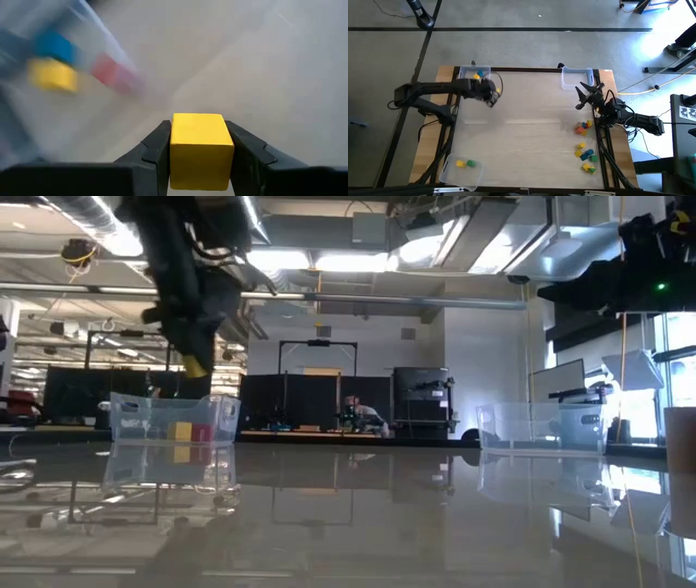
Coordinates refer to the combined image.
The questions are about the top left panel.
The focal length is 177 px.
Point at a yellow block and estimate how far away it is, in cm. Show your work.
Position in the image: (199, 148)
Edge pixels: (170, 151), (234, 151)
Span in the image = 234 - 170 = 64 px
Actual span ~ 2.8 cm
Distance from the camera = focal length * actual span / span in the image = 177 * 2.8 / 64 = 7.7 cm
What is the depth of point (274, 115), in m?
0.20
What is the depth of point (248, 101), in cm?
21.1
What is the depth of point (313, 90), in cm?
20.1
